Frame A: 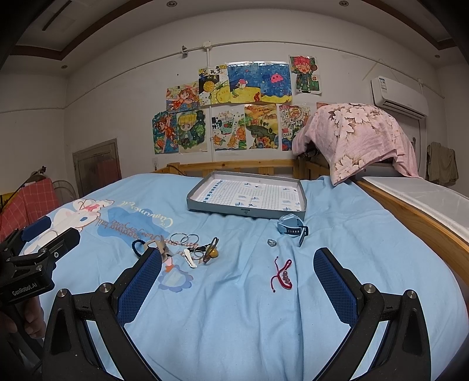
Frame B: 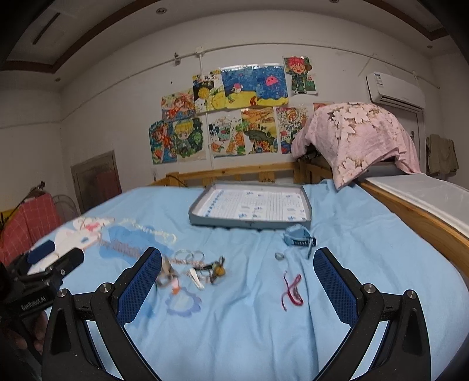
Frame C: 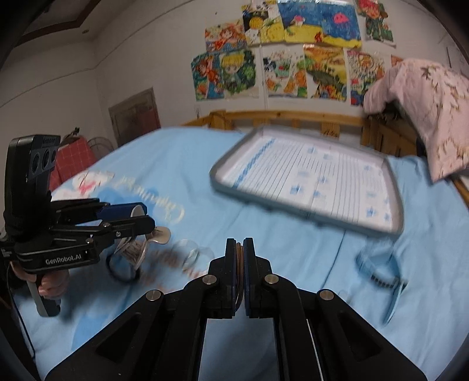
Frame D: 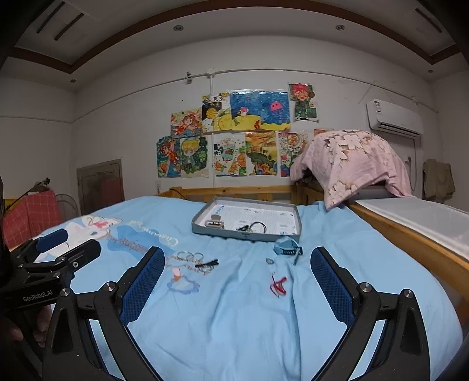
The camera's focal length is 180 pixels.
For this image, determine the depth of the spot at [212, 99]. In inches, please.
55.2 inches

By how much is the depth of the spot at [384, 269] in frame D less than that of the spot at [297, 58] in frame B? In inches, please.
34.0 inches

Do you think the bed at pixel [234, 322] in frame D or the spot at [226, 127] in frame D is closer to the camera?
the bed at pixel [234, 322] in frame D

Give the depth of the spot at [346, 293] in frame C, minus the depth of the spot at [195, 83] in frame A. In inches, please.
-43.4 inches

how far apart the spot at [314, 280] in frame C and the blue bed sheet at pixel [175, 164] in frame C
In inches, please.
14.1 inches

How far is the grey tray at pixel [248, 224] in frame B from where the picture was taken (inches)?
18.9 inches

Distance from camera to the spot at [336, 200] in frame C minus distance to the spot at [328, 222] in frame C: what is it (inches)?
1.7 inches

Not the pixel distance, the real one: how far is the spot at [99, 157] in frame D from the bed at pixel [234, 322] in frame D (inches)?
87.4 inches

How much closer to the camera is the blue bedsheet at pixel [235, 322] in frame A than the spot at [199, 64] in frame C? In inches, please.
34.2 inches

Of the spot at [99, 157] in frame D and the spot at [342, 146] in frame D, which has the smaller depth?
the spot at [342, 146] in frame D

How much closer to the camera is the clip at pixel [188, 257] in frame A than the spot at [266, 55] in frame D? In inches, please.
36.8 inches

